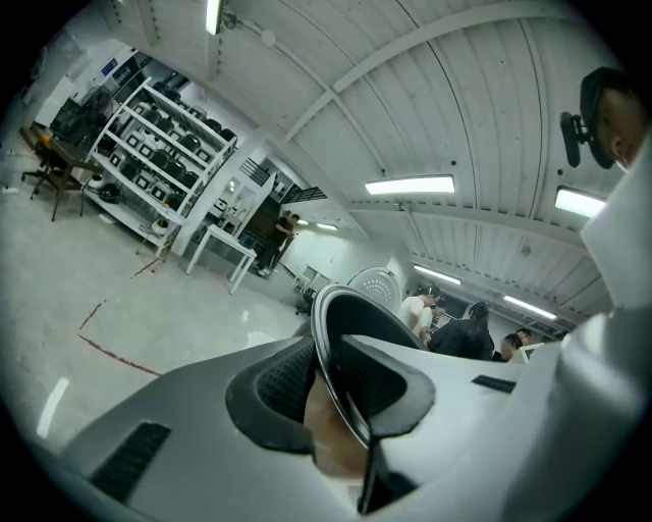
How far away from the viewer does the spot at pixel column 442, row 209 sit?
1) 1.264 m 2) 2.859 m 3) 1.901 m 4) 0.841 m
3)
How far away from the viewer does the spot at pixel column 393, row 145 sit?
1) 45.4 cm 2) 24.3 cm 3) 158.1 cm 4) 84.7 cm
3)
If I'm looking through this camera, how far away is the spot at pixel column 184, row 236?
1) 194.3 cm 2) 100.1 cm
1)
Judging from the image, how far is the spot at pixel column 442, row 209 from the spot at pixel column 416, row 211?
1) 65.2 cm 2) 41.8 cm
2)
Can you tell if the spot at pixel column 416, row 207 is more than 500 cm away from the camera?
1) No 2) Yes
1)
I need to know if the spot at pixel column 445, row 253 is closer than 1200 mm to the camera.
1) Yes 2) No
2)
